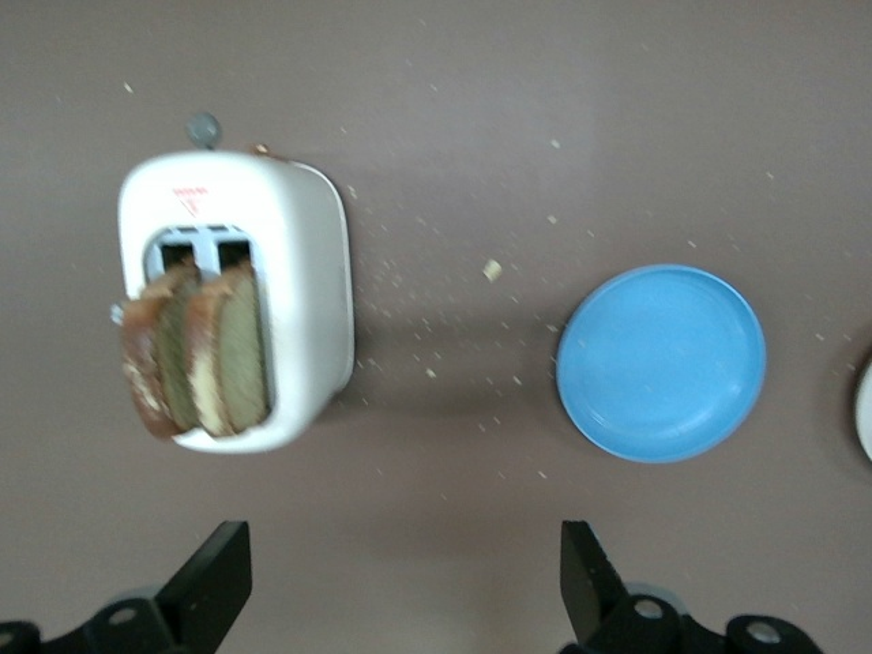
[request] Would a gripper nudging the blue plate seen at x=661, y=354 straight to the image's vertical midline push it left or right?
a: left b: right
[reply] a
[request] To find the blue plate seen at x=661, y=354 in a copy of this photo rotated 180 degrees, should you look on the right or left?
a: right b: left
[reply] b
